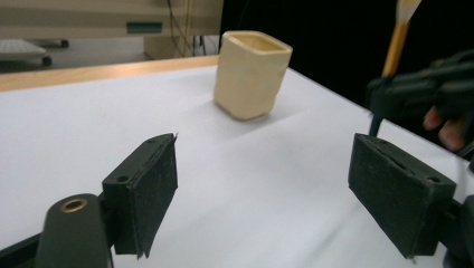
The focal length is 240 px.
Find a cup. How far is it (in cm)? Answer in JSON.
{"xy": [252, 73], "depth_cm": 31.8}
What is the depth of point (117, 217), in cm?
6.5
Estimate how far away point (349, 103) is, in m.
0.51
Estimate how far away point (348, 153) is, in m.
0.36
